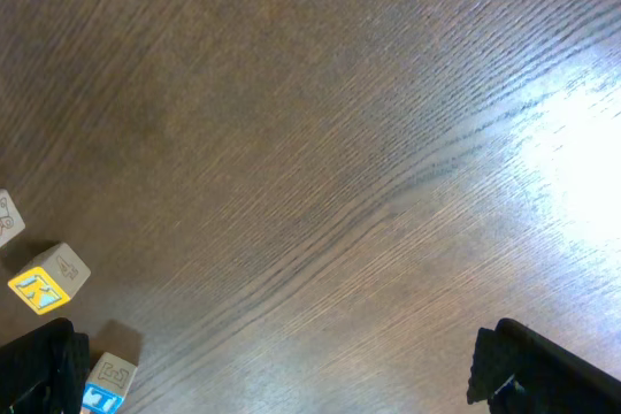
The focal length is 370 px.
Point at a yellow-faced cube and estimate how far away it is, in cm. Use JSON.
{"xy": [48, 282], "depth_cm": 23.4}
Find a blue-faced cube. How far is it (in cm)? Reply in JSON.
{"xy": [112, 374], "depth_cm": 28.8}
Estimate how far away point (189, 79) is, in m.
0.207
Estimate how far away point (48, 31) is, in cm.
19.9
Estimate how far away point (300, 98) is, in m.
0.208
